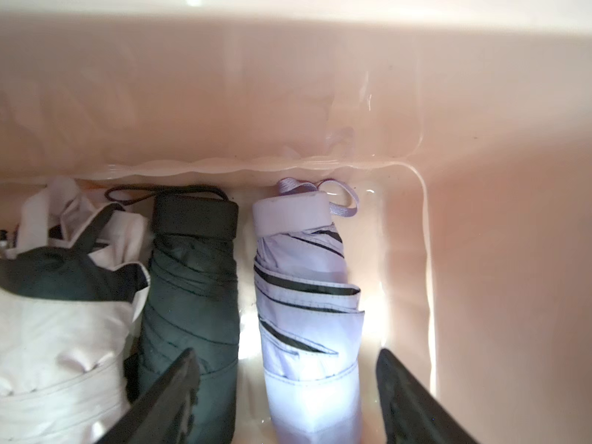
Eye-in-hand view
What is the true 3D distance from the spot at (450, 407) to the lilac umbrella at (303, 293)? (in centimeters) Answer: In the real scene, the spot at (450, 407) and the lilac umbrella at (303, 293) are separated by 14.0 cm, point to point.
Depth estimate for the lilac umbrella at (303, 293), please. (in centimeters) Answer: In this image, the depth of the lilac umbrella at (303, 293) is roughly 15.2 cm.
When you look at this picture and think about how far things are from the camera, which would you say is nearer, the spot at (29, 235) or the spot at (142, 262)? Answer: Looking at the spot at (29, 235) and the spot at (142, 262), what sits nearer the lens is the spot at (29, 235).
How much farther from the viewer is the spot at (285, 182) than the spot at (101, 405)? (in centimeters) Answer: The offset in depth of the spot at (285, 182) relative to the spot at (101, 405) is 5.5 cm.
